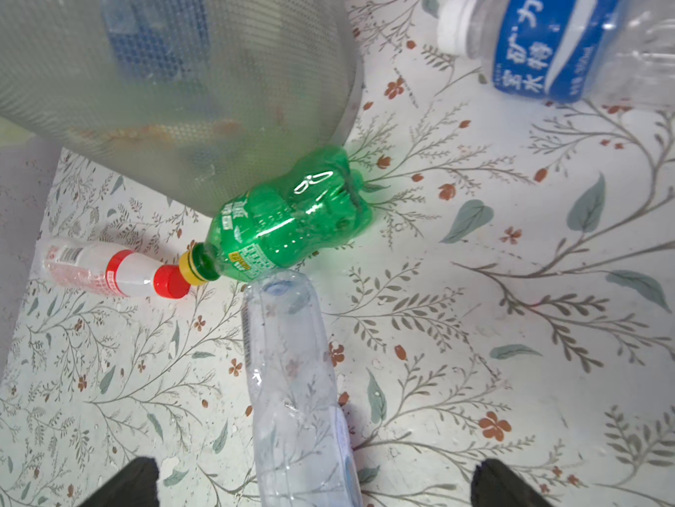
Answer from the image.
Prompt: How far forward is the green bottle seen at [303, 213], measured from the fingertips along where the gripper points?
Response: 157 millimeters

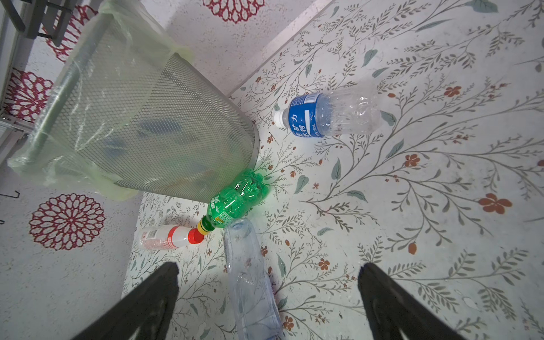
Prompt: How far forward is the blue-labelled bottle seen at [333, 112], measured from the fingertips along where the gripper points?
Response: 210 millimeters

